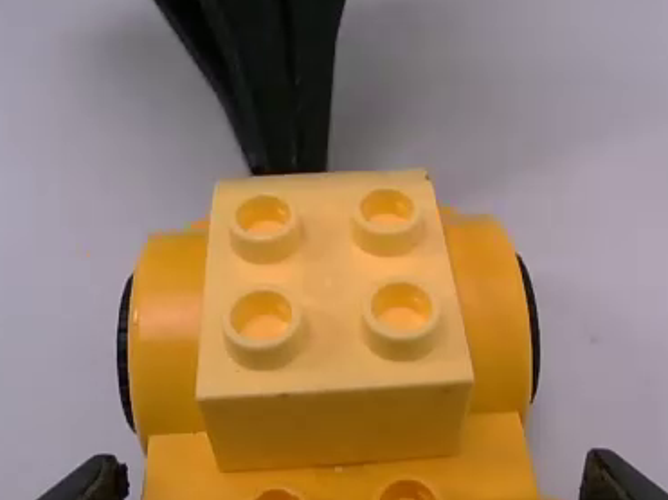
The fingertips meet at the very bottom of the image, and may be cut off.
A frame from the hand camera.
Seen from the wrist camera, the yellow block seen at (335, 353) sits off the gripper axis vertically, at 0.025 meters up.
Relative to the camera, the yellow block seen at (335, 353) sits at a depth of 0.081 meters.
